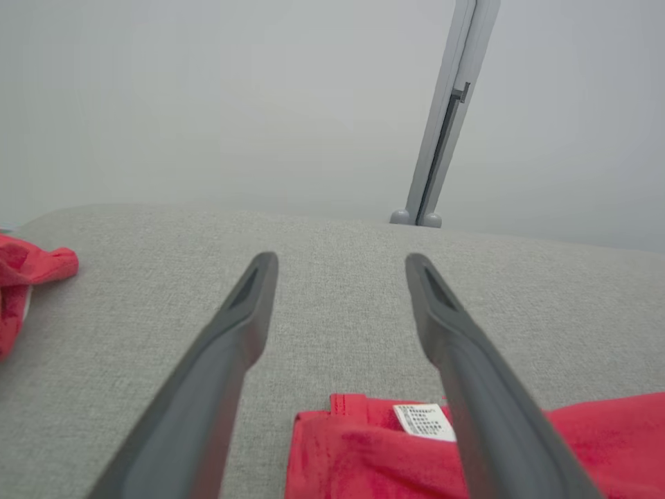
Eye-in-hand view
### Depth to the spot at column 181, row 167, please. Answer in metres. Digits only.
0.702

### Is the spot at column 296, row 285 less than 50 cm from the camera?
yes

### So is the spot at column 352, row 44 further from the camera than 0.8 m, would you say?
no

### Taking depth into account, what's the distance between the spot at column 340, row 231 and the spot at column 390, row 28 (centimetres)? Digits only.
37.8

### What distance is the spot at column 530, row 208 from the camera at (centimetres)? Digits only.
70.0

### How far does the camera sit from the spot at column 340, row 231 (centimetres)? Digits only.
38.9

